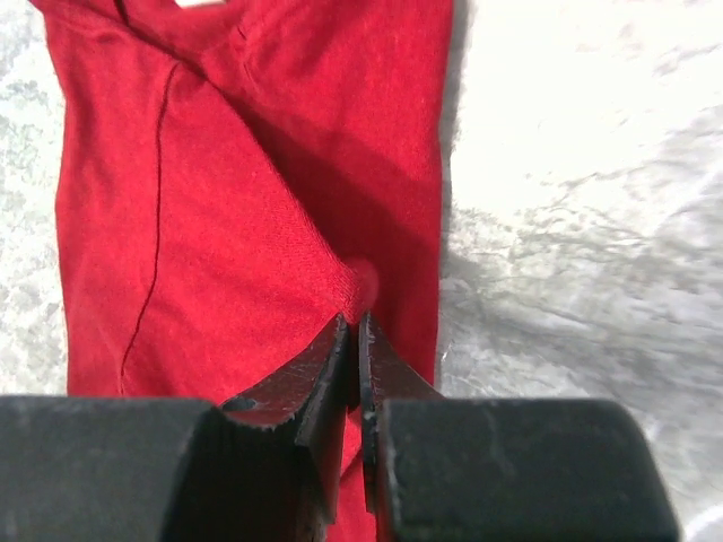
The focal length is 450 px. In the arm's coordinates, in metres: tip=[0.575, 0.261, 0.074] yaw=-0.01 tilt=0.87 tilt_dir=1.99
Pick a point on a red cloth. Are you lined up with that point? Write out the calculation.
Red cloth: at (250, 191)
Where the gripper would land if lowered vertically: (399, 304)
Offset right in the image: about -0.074 m
Offset up in the image: about 0.047 m
Image right, in the arm's axes = (cos(yaw), sin(yaw)) = (cos(-0.01), sin(-0.01)) = (1.000, -0.010)
Image up, in the arm's axes = (-sin(yaw), cos(yaw)) = (0.010, 1.000)
Move = offset right * image right + offset up * image up = -0.074 * (1.000, -0.010) + 0.047 * (0.010, 1.000) = (-0.074, 0.048) m
Goal = tip + move = (0.575, 0.261) + (-0.074, 0.048) = (0.501, 0.309) m
Length of the move = sqrt((-0.074)^2 + 0.048^2) = 0.088 m
Lined up (within 0.02 m)? 0.088 >= 0.02, so no
